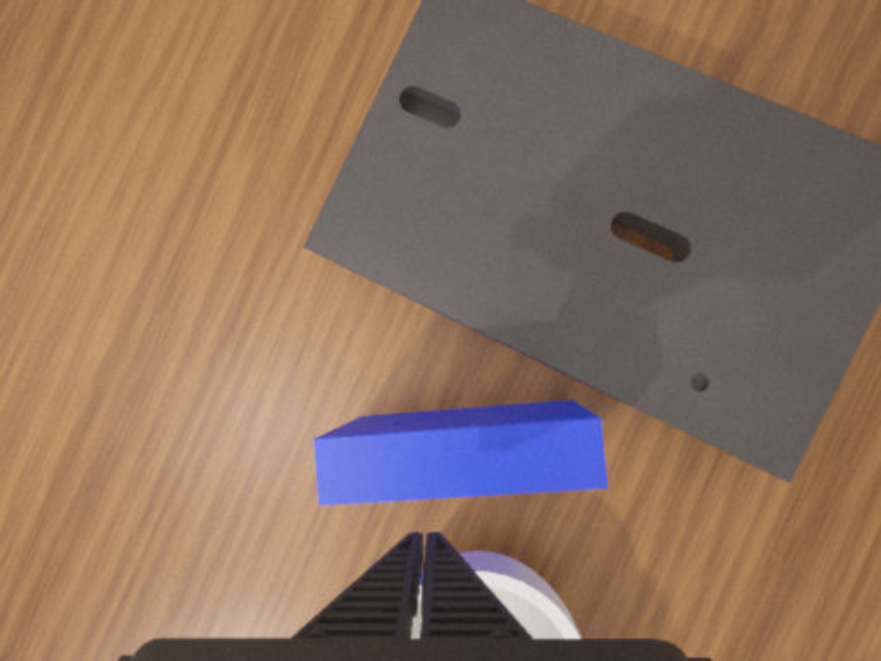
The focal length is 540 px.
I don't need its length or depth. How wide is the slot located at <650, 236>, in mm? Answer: About 11 mm
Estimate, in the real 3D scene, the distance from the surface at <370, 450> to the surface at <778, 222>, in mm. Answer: About 177 mm
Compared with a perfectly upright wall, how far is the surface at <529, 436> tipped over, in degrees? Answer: About 90°
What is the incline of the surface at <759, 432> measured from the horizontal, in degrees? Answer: About 0°
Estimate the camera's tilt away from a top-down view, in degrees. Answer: About 7°
